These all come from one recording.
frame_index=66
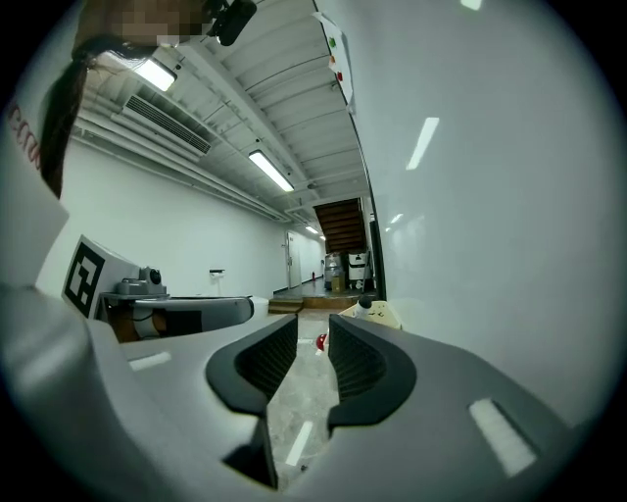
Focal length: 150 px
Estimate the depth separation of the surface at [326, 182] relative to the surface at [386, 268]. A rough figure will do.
Depth difference is 2.7 m.
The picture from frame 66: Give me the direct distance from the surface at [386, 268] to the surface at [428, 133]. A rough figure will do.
The distance is about 0.2 m.
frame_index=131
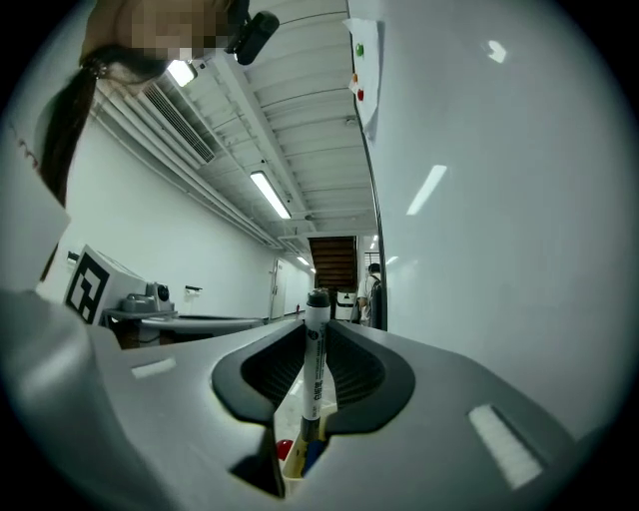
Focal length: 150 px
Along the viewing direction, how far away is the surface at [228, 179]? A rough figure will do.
Around 2.0 m.
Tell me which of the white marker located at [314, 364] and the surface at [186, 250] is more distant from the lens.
The more distant is the surface at [186, 250].
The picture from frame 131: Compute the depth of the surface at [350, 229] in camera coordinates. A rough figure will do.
About 3.3 m.
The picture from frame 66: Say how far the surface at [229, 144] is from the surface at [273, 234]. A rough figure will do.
It's about 2.4 m.
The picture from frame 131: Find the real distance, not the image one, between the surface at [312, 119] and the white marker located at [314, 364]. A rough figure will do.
That's roughly 1.8 m.
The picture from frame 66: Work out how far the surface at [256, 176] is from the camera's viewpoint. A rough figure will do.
Around 2.5 m.
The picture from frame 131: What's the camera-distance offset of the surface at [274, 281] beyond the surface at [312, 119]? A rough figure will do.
Approximately 2.5 m.
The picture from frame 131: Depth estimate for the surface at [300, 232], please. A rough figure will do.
It's about 3.5 m away.
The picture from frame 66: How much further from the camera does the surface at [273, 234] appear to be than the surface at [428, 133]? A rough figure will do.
The gap is 3.7 m.
